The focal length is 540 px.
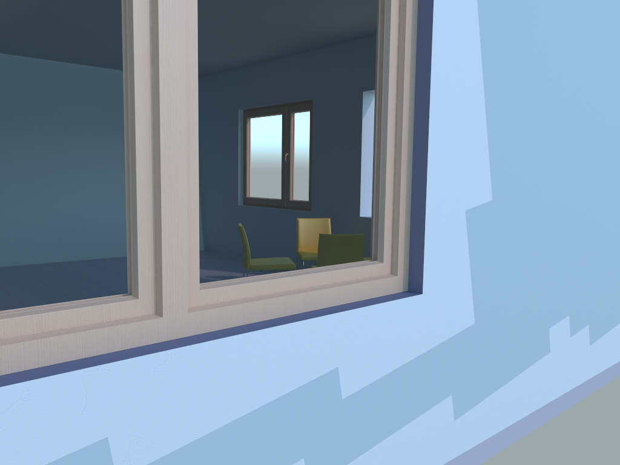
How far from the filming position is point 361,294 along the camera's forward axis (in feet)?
5.97

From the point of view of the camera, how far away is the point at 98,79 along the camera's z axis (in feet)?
23.1

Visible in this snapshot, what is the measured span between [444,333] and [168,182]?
4.08 ft

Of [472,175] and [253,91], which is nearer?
[472,175]

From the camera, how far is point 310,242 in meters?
5.41

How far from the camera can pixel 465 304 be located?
2.13 meters

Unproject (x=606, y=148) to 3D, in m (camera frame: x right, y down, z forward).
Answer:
(1.62, -0.46, 2.93)

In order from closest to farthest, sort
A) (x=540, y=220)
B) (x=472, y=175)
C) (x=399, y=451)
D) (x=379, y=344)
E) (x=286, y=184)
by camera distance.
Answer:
(x=379, y=344)
(x=399, y=451)
(x=472, y=175)
(x=540, y=220)
(x=286, y=184)

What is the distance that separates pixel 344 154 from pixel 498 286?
3.56 m

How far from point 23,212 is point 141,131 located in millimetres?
5970

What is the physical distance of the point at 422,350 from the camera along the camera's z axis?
197cm

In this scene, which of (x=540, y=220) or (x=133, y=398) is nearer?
(x=133, y=398)

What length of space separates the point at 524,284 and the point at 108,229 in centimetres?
589

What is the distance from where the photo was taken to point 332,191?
5833mm

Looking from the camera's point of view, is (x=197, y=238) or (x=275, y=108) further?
(x=275, y=108)

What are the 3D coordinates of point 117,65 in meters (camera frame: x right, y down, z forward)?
(-2.47, -2.15, 6.90)

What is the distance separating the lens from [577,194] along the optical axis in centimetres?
273

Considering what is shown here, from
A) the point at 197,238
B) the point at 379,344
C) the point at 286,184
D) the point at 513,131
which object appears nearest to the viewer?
the point at 197,238

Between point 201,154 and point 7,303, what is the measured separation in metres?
3.82

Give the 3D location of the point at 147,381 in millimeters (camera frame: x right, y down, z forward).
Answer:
(-380, 349, 1254)

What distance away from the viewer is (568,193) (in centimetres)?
266

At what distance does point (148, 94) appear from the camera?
4.22 ft

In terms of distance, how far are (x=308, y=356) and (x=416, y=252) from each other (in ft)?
1.98
